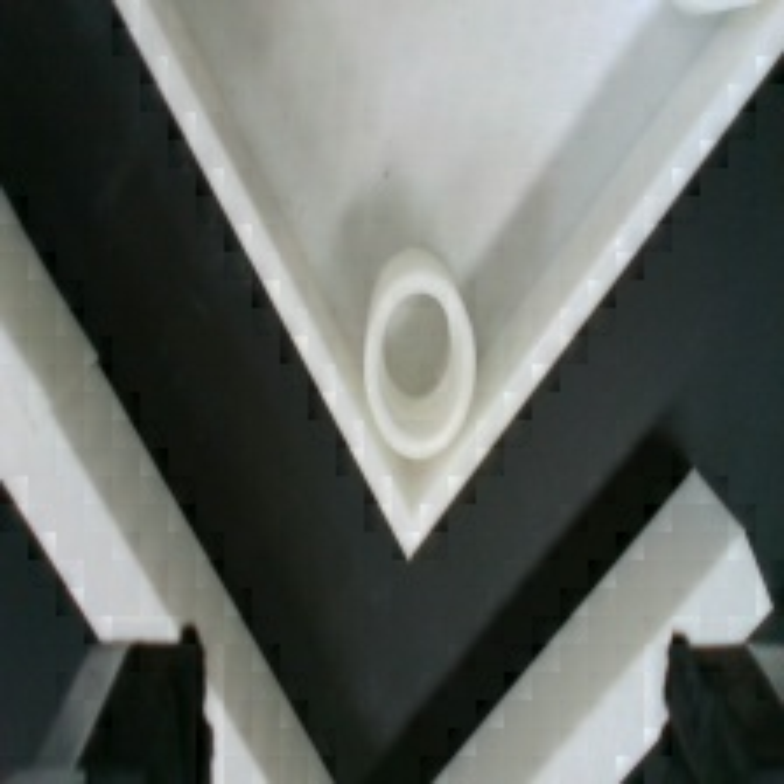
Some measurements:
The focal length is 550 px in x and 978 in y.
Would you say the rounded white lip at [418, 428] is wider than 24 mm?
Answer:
Yes.
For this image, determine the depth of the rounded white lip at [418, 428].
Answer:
Depth: 196 mm.
